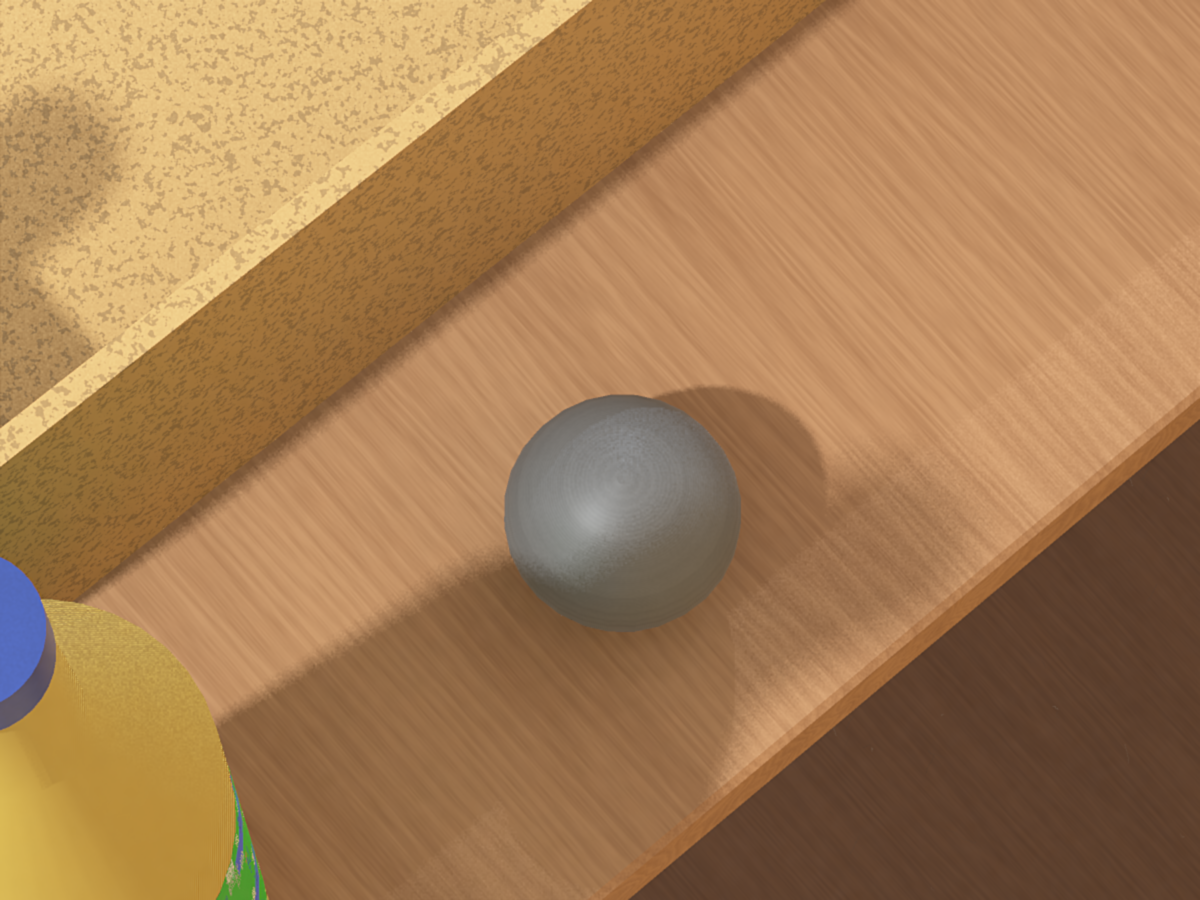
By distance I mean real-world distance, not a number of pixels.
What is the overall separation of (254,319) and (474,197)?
0.237ft

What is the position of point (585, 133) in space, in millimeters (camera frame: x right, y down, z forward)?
(-4, -77, 1152)

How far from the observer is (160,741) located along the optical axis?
93.2cm

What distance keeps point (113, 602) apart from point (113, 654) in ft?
0.740

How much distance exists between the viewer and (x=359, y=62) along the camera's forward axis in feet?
3.930

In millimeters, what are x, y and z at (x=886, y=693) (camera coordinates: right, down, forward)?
(109, 93, 1809)

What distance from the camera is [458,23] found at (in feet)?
3.940

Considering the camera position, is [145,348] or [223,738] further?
[223,738]

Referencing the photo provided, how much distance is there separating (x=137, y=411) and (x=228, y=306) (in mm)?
34

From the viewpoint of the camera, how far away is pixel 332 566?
1.161 metres

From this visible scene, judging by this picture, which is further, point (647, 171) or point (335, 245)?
point (647, 171)

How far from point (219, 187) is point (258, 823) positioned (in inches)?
6.38

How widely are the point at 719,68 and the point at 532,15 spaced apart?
121 millimetres

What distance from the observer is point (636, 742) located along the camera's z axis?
114.8 centimetres

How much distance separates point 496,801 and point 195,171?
17.8 cm

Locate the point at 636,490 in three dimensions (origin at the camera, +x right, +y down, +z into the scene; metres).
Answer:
(0.009, 0.009, 1.108)

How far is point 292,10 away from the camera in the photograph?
120.2 centimetres

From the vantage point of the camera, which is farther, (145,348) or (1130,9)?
(1130,9)

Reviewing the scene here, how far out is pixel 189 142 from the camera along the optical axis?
1191mm

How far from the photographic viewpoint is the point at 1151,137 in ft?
3.922

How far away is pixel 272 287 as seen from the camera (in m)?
1.078
